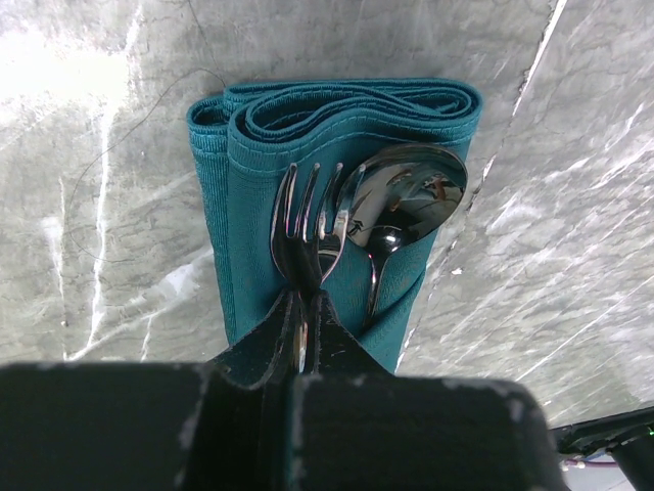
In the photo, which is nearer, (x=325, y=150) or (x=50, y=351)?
(x=325, y=150)

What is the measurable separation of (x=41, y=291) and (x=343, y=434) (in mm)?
147

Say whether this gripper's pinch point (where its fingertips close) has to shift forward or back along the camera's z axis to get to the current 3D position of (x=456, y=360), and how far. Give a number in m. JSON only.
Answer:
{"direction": "forward", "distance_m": 0.101}

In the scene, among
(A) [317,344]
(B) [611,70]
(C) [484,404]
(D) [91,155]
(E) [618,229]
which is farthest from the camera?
(E) [618,229]

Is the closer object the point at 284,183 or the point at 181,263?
the point at 284,183

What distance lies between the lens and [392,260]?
0.478ft

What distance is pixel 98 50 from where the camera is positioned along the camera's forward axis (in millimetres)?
94

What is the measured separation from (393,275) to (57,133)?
115 mm

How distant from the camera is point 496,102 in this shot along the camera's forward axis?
12.9cm

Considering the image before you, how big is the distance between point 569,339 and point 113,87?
0.967ft

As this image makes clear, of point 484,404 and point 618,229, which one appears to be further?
point 618,229

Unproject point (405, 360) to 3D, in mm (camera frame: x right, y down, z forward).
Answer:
(46, 66, 234)

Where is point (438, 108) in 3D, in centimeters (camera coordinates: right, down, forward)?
(3.2, -4.0, 11.4)

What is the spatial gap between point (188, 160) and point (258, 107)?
1.20 inches

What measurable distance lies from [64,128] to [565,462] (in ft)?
2.060

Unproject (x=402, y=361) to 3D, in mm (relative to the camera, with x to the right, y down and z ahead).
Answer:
(45, 66, 233)

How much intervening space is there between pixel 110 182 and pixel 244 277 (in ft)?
0.160

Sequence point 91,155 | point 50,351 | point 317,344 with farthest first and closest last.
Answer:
point 50,351 → point 91,155 → point 317,344

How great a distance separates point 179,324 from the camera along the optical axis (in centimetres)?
16.6

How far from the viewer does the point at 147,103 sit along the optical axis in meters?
0.105

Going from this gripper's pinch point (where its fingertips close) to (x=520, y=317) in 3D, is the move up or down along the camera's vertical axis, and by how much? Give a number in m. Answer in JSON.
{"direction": "down", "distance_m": 0.023}

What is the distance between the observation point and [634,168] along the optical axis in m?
0.167

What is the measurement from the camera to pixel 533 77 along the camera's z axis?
4.97 inches

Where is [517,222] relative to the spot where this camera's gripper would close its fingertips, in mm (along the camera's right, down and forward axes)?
(89, -29, 24)

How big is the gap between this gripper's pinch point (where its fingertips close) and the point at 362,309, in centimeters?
2.4

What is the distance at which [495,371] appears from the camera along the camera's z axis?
0.904 feet

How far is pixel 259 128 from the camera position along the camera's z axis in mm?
99
